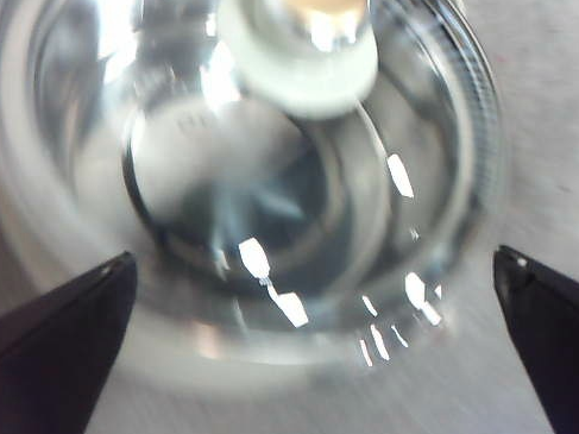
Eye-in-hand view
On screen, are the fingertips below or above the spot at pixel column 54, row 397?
Above.
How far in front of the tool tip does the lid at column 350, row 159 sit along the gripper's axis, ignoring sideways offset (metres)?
Approximately 0.230 metres.
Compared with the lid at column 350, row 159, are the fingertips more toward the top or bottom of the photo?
Bottom.
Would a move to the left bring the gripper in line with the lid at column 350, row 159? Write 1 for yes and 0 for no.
0
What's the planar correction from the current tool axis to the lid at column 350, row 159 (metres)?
0.024 metres right, 0.059 metres down.
